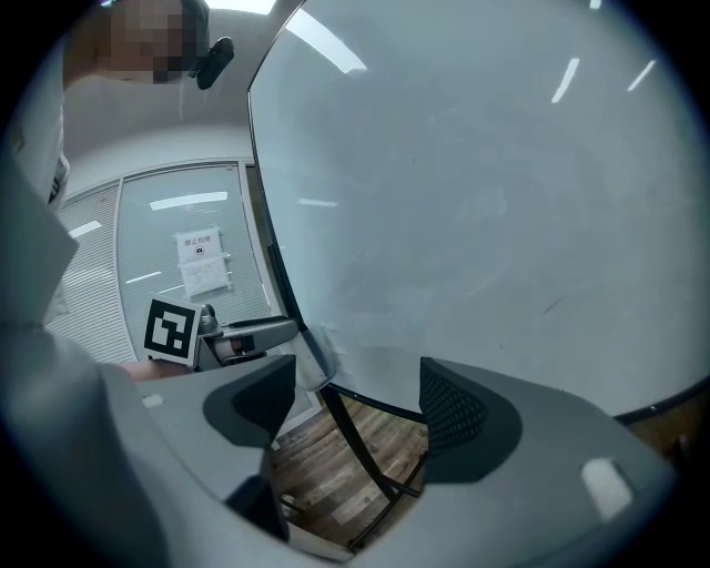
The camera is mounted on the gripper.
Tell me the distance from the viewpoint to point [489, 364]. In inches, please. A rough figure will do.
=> 4
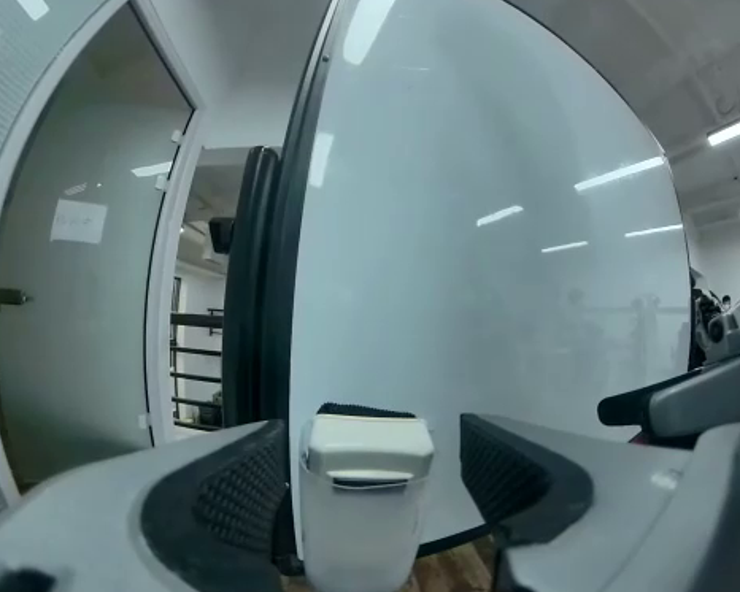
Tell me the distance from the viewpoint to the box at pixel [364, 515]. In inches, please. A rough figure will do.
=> 3
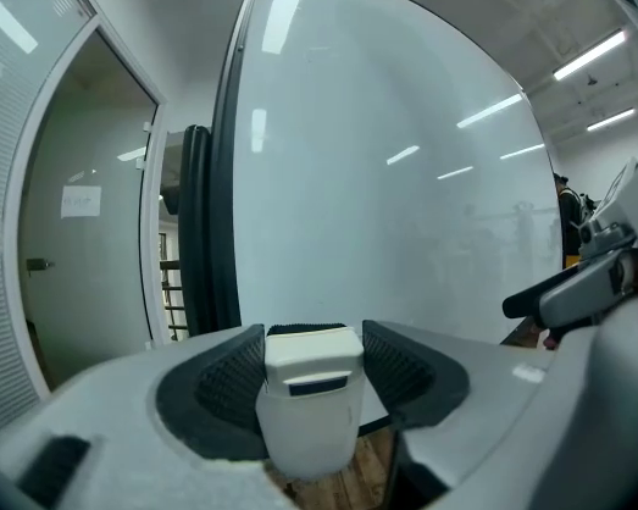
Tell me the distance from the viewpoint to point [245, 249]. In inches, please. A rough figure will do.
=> 5
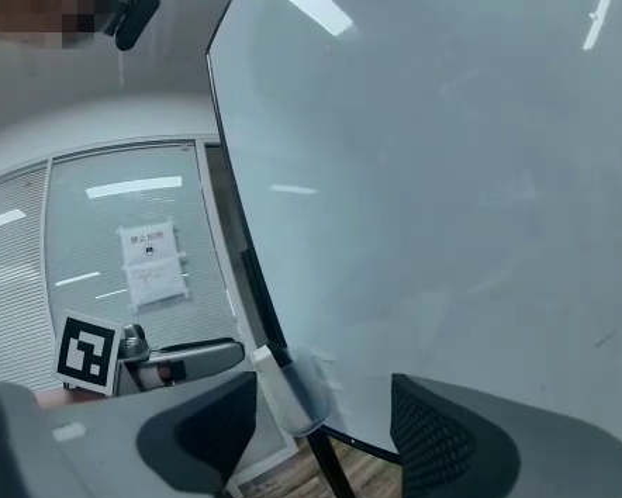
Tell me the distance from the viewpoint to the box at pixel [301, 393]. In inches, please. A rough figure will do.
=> 9
